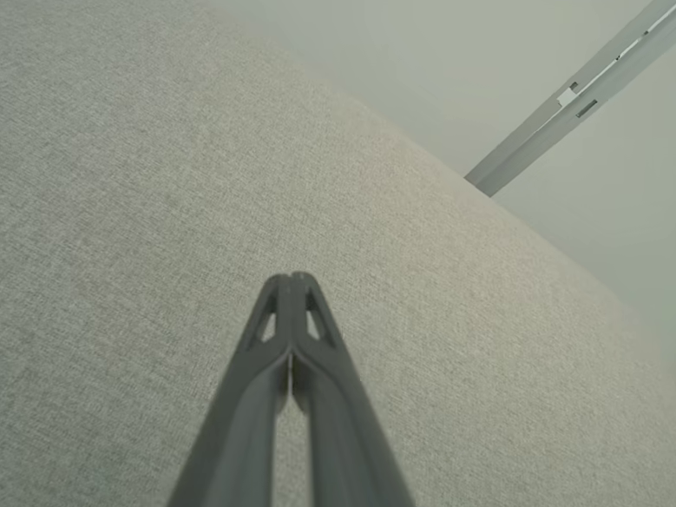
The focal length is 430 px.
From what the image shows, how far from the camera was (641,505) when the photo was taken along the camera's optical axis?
30.9 cm

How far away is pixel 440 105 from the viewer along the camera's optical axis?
0.78 meters

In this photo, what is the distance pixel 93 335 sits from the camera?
0.16m

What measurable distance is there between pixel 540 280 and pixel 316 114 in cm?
26.3

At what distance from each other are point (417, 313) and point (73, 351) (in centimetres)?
20.1

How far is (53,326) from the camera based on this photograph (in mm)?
151

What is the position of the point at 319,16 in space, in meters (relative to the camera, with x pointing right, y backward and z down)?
(-0.031, -0.702, -0.391)

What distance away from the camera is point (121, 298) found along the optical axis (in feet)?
0.57

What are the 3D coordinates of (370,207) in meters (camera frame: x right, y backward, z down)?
(0.023, -0.324, -0.035)

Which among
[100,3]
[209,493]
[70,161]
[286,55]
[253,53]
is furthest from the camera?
[286,55]

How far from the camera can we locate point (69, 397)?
5.66 inches

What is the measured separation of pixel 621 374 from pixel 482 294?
0.18 meters

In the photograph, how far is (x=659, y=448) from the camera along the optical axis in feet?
1.21

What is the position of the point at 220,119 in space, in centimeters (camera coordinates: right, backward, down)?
(-8.0, -28.4, -9.2)

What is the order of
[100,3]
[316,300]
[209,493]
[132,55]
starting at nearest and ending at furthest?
1. [209,493]
2. [316,300]
3. [132,55]
4. [100,3]

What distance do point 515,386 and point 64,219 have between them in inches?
11.41

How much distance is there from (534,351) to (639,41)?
0.61 m

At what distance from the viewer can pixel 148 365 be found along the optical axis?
0.542 feet

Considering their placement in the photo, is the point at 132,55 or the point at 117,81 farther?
the point at 132,55

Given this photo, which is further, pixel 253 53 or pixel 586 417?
pixel 253 53

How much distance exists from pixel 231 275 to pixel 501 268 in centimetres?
26.7

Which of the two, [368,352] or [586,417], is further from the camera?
[586,417]

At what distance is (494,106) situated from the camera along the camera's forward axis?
0.77 meters
